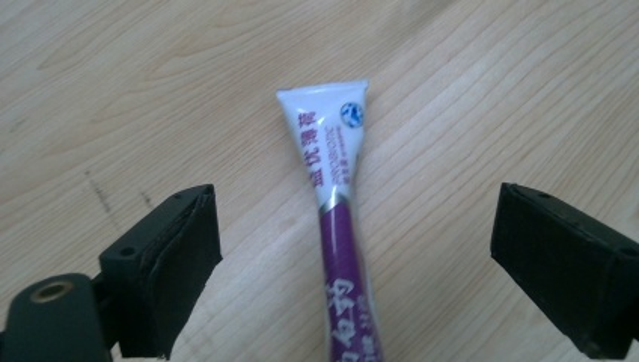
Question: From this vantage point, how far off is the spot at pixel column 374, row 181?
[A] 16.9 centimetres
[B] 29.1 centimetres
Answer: A

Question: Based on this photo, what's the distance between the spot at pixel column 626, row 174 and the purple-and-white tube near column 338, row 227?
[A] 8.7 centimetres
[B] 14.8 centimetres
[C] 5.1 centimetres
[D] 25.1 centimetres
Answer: B

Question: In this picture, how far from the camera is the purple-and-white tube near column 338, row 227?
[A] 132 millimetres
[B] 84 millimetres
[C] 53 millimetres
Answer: A

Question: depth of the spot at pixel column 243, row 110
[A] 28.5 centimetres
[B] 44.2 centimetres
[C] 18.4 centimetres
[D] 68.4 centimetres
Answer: C

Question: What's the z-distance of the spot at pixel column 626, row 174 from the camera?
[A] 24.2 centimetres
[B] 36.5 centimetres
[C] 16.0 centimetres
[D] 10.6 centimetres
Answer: C

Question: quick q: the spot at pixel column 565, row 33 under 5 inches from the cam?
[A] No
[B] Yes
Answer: A

